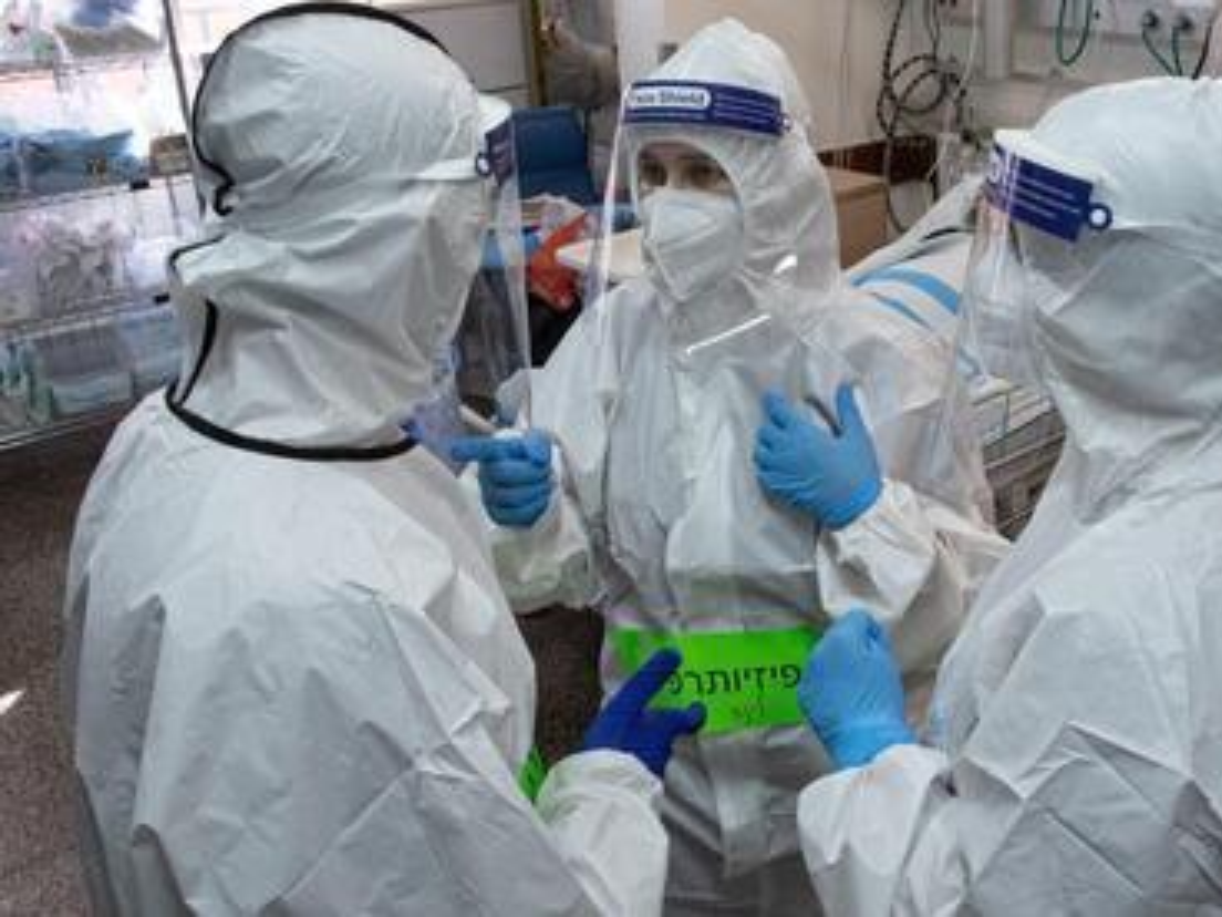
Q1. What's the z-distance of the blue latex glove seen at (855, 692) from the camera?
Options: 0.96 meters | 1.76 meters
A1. 1.76 meters

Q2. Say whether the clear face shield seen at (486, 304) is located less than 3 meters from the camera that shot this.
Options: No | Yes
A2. Yes

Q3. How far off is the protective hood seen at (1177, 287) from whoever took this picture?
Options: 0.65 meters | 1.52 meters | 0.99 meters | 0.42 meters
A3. 1.52 meters

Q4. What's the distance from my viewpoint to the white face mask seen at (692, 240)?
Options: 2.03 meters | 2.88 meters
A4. 2.03 meters

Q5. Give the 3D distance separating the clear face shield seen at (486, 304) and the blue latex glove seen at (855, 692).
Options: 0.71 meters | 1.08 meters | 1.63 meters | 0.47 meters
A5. 0.47 meters

